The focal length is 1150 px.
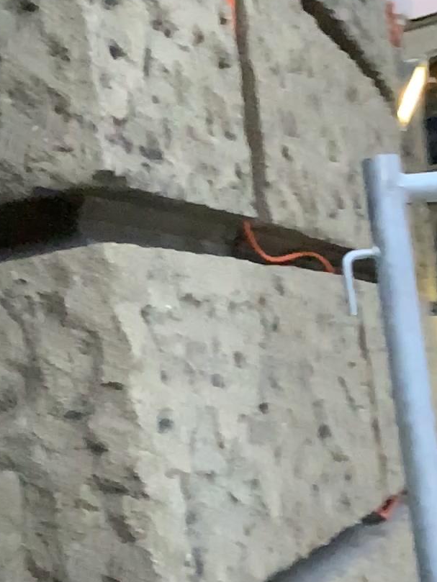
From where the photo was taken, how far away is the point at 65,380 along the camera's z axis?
1.23 m

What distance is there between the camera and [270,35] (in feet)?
6.48

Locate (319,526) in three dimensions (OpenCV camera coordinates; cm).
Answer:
(16, 38, 183)

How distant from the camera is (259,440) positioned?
159 centimetres

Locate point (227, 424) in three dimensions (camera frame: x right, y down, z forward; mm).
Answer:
(11, 172, 1476)

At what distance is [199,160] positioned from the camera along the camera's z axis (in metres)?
1.56

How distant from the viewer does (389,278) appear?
4.37 feet

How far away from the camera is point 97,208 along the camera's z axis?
1.40m

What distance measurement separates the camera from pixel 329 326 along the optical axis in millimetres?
2032

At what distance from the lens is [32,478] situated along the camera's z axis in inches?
49.3

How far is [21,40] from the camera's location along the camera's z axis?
1.27 metres

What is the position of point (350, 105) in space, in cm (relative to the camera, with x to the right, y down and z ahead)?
(30, -41, 261)
